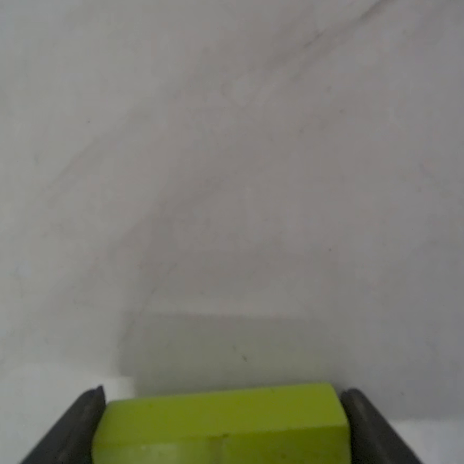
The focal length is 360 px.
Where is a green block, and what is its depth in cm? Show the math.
Pixel: (241, 456)
Endpoints: (93, 460), (349, 453)
Size in the image = sqrt((349 - 93)^2 + (460 - 453)^2) = 256 px
Real size ≈ 5.9 cm
Depth = focal length * real size / size in the image = 360 * 5.9 / 256 = 8.3 cm
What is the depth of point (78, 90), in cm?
9.3
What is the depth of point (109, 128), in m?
0.093
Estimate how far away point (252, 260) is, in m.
0.094
